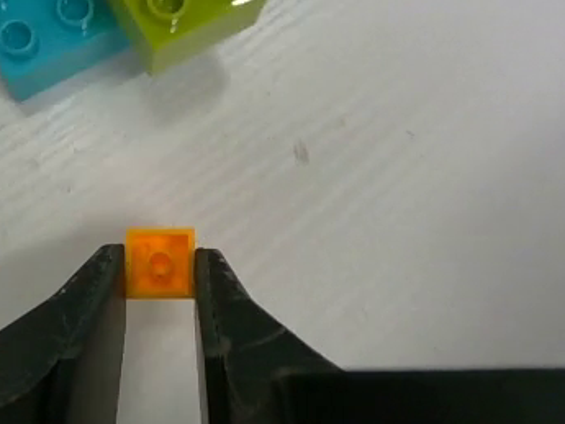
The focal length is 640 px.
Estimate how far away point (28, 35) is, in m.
0.16
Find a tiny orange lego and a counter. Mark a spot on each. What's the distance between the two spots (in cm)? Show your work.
Tiny orange lego: at (159, 262), depth ≈ 14.6 cm
Counter: at (454, 120), depth ≈ 19.0 cm
Difference in the image plane ≈ 9.3 cm
Depth difference = 19.0 - 14.6 = 4.4 cm
Straight-line distance = √(difference in the image plane² + depth difference²) = √(9.3² + 4.4²) = 10.3 cm
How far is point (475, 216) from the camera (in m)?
0.19
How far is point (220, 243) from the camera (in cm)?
17.7
